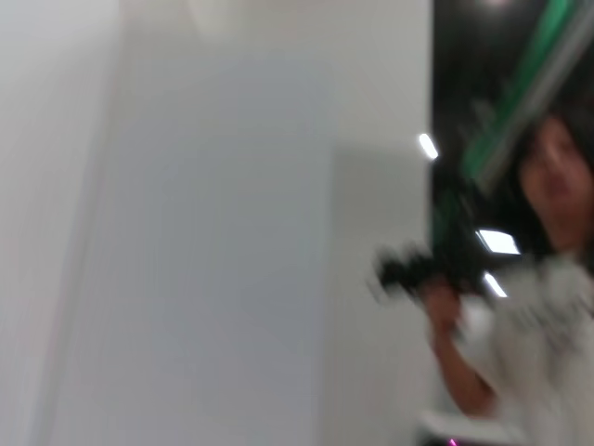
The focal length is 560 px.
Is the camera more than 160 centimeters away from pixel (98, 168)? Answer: no
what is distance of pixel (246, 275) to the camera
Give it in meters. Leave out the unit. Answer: 0.840
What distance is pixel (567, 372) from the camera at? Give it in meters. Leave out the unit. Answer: 1.008
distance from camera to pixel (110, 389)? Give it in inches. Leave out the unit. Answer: 30.4
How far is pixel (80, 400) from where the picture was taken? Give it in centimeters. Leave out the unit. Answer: 76.4
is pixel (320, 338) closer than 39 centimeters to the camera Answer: no
